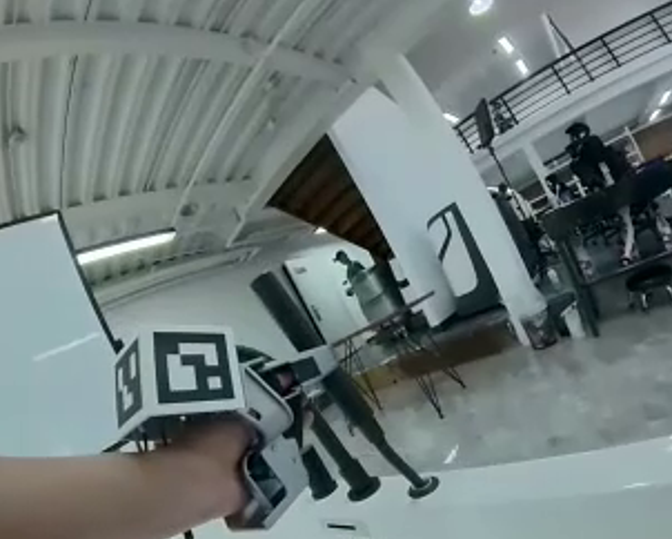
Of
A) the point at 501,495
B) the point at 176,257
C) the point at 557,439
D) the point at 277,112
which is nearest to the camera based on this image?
the point at 501,495

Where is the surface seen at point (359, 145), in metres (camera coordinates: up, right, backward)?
(1.292, 0.228, -3.616)

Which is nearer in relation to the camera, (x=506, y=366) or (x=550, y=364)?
(x=550, y=364)

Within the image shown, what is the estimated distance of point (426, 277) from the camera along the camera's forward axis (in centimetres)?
331.2

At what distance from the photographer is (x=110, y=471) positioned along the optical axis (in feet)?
0.543

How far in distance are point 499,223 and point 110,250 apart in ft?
11.174

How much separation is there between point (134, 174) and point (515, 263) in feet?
10.859

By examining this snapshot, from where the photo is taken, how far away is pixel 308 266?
543.7 centimetres

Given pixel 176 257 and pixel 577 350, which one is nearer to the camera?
pixel 577 350

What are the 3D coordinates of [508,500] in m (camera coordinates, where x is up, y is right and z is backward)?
(-0.219, 0.173, -0.253)

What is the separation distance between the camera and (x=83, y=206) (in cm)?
279.3

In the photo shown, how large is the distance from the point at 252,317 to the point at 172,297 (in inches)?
44.13

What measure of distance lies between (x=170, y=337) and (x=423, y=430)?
2.028m

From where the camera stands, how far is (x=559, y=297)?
223.4 cm

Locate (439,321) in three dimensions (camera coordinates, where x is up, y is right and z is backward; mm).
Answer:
(-487, 1022, -3225)

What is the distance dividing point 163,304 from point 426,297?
11.634 ft

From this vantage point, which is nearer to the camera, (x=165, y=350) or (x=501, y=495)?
(x=165, y=350)

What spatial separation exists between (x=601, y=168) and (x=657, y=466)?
8.285ft

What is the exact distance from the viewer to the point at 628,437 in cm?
84.5

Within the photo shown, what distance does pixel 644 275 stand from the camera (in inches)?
71.00

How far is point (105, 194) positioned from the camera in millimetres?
2914

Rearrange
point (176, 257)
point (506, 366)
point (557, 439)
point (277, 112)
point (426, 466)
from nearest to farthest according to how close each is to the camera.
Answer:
point (557, 439) → point (426, 466) → point (506, 366) → point (277, 112) → point (176, 257)

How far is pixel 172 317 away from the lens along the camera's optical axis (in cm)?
429.2
